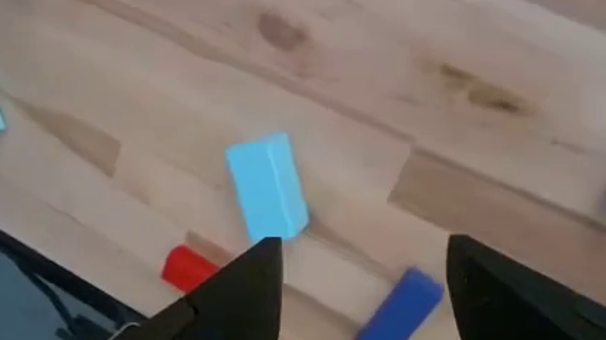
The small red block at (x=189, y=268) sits 257 millimeters from the gripper's fingertips.
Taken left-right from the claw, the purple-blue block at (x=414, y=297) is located 45 millimeters right.
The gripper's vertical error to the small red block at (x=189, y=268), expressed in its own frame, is 126 millimeters down.
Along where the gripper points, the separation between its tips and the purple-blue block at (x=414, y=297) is 155 millimeters.
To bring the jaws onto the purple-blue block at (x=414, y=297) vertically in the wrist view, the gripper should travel 121 millimeters down.
